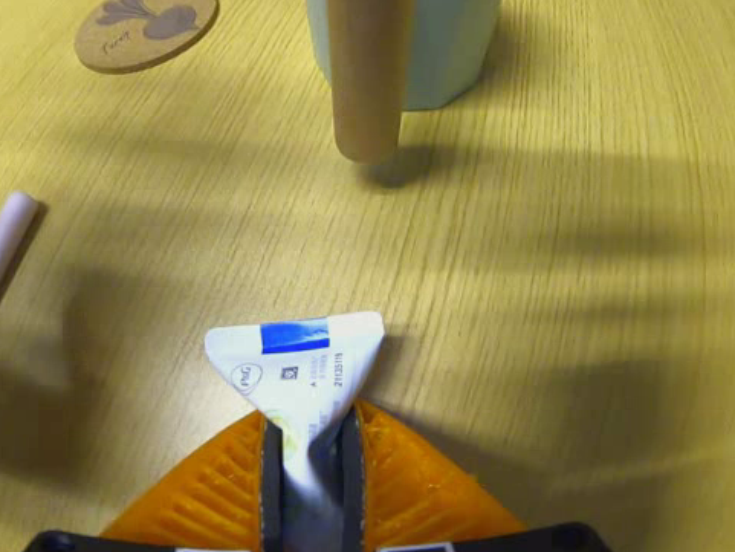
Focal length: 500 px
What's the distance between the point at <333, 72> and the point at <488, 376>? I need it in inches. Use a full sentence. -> The point at <488, 376> lies at a distance from the point at <333, 72> of about 4.7 in.
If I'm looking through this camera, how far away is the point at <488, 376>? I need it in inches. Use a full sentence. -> From the lens, the point at <488, 376> is about 6.3 in away.
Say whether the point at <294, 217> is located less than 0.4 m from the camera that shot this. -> Yes
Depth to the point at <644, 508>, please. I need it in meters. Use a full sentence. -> The range from the camera to the point at <644, 508> is 0.141 m.
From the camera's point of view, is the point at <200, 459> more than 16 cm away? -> No
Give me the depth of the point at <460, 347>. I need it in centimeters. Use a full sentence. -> The point at <460, 347> appears at a camera distance of 16.2 cm.
